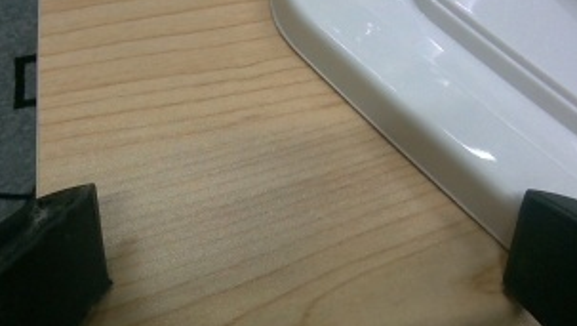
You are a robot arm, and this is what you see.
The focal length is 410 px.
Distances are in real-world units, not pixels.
Question: What's the distance between the point at (370, 292) and the point at (452, 37)?
Answer: About 0.085 m, straight-line.

Question: How far does the camera sit from the point at (370, 292)?
Answer: Somewhere near 0.097 m.

Question: What's the range from the camera to the point at (452, 37)?
Answer: 0.134 m.

Question: What is the distance between the camera and the point at (277, 277)?
Answer: 0.098 m.

Question: Distance of the point at (383, 195) from the lens?
Answer: Roughly 0.109 m from the viewpoint.

